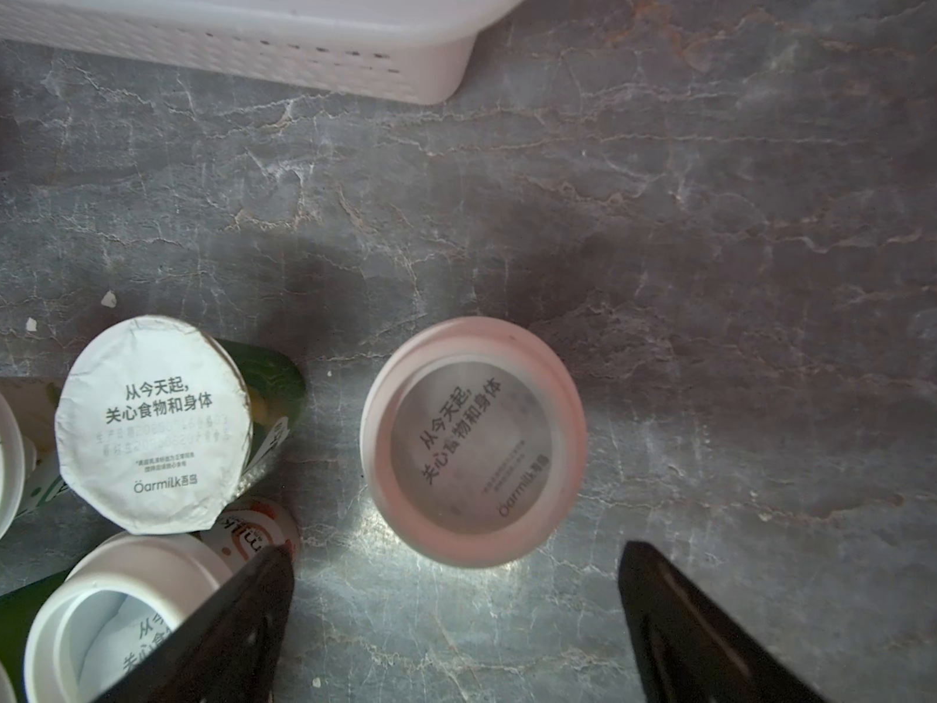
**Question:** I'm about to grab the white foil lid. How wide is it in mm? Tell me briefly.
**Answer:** About 71 mm, judging by the image.

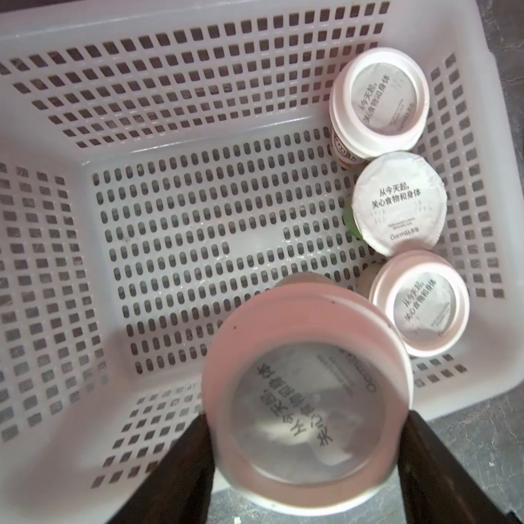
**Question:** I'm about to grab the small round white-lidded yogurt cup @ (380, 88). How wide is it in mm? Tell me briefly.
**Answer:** About 69 mm, judging by the image.

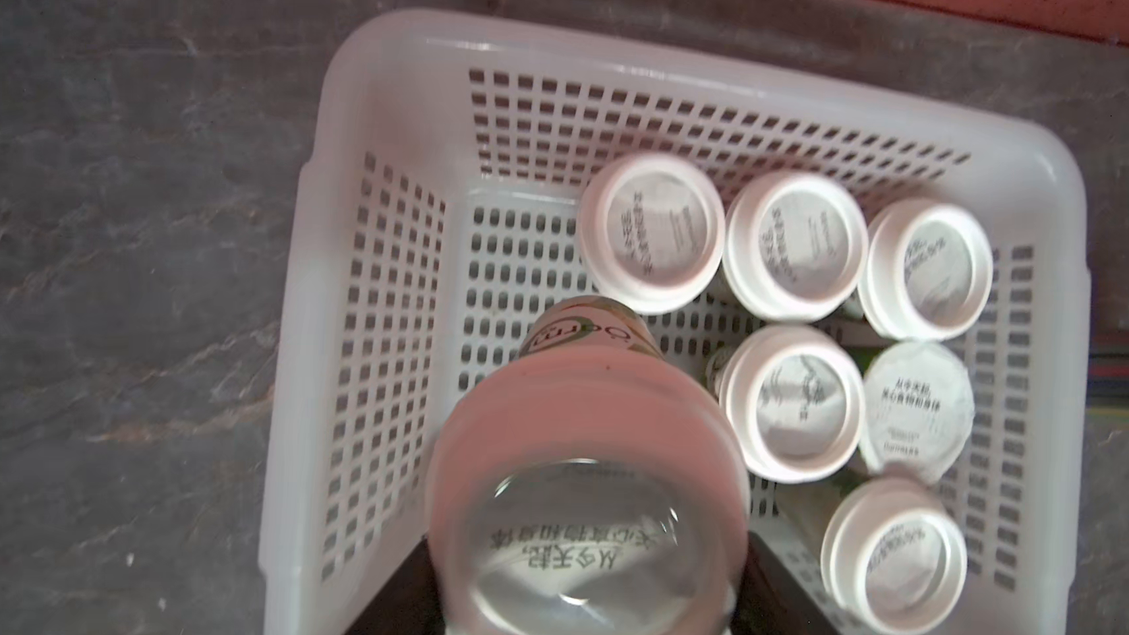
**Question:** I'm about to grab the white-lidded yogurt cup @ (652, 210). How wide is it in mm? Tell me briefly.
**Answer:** About 70 mm, judging by the image.

